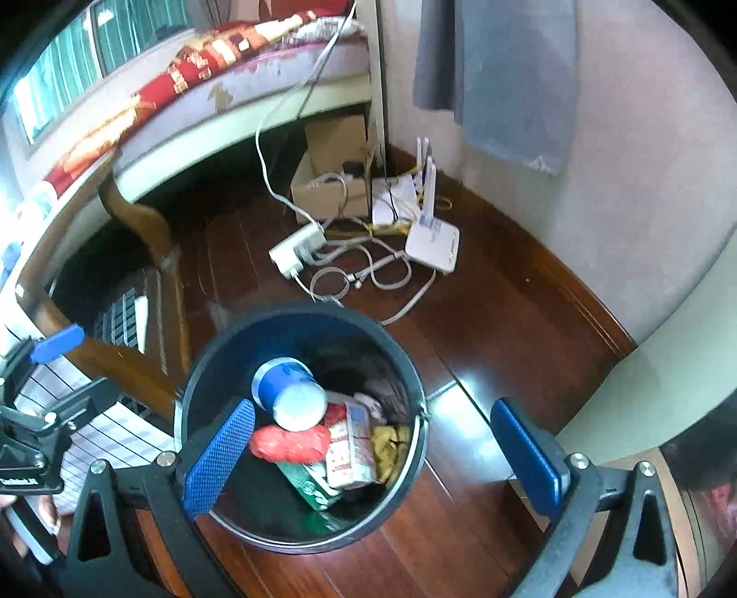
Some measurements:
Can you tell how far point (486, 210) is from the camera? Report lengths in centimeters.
Looks like 63.3 cm.
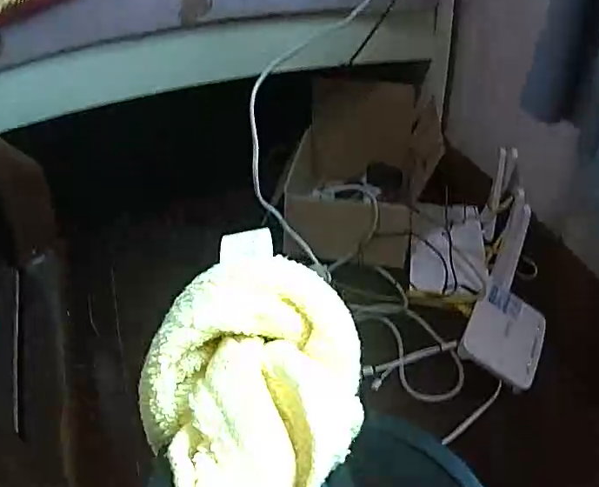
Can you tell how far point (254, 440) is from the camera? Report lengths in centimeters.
Looks like 9.8 cm.
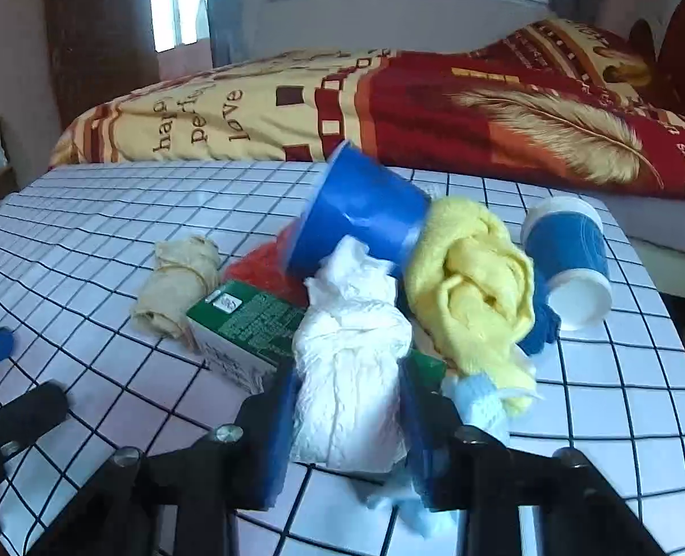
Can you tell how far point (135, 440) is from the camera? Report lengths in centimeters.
Looks like 16.6 cm.
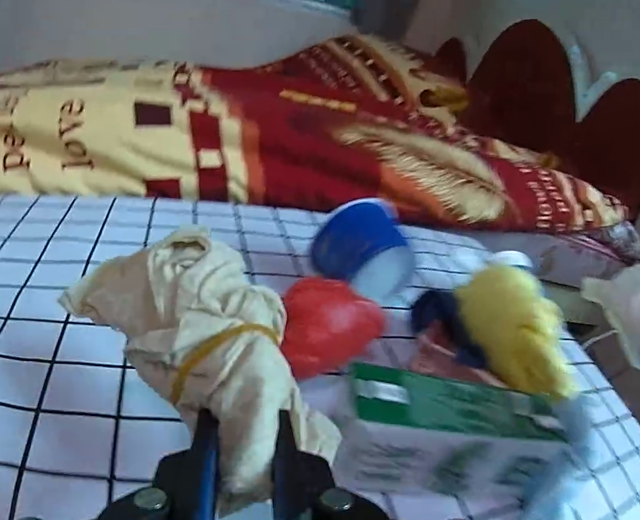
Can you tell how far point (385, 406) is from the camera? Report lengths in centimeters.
Looks like 16.7 cm.
